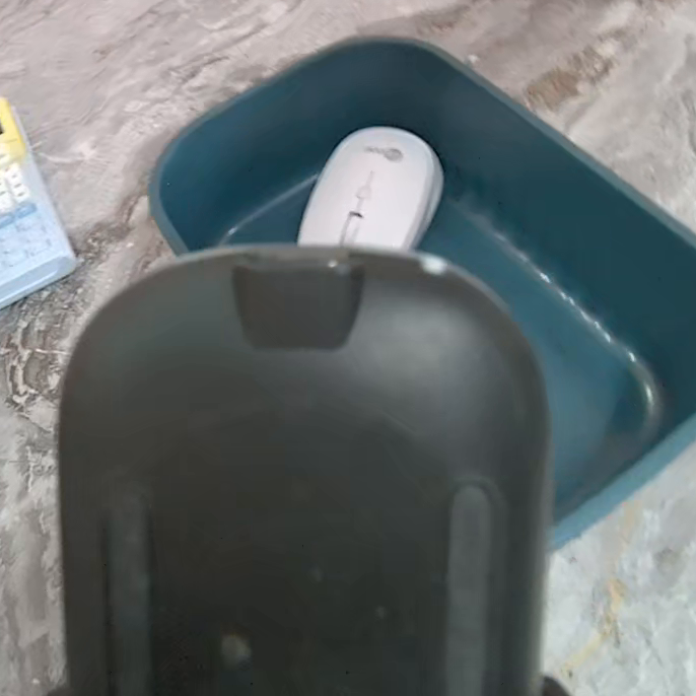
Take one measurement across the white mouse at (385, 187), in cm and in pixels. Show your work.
Physical span ≈ 6.4 cm
Edges: (315, 184), (440, 191)
Span in pixels = √((440 - 315)² + (191 - 184)²) = 125 px
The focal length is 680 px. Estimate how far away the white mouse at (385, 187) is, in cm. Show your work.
Distance from the camera = focal length × physical span / span in pixels = 680 × 6.4 / 125 = 34.8 cm
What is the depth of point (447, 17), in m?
0.464
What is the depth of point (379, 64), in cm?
36.0
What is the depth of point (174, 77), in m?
0.470
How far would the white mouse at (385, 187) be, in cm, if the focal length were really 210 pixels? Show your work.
Distance from the camera = focal length × physical span / span in pixels = 210 × 6.4 / 125 = 10.8 cm
